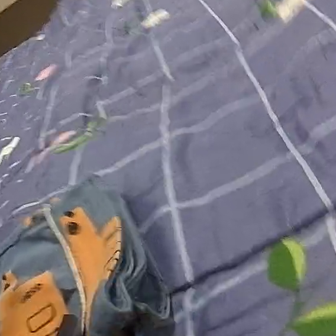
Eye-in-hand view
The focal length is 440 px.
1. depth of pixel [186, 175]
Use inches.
9.4 inches.
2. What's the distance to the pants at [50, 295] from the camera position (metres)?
0.200 metres.
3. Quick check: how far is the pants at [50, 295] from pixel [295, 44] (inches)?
8.8 inches.
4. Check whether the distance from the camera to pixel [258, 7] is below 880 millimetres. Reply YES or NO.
YES.
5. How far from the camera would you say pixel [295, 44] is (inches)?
11.2 inches.
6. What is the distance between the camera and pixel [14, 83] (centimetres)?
79.4 centimetres.
